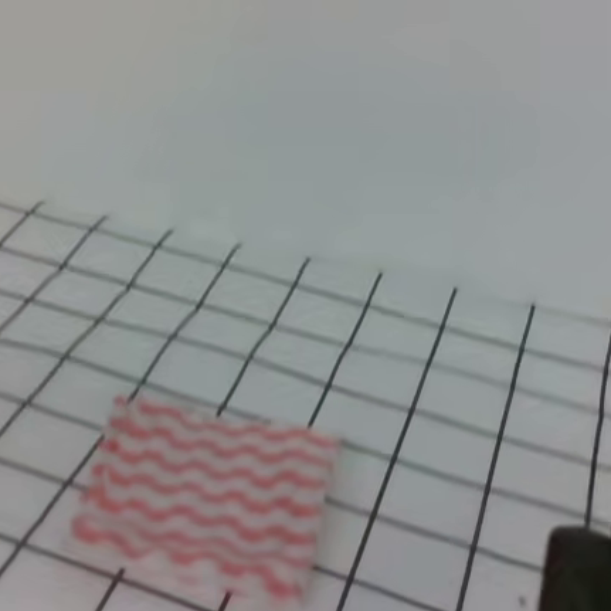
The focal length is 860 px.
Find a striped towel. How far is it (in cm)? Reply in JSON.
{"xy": [206, 502], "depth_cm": 39.4}
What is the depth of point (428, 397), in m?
0.468
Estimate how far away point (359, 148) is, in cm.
48.6
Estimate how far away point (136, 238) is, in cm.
55.2
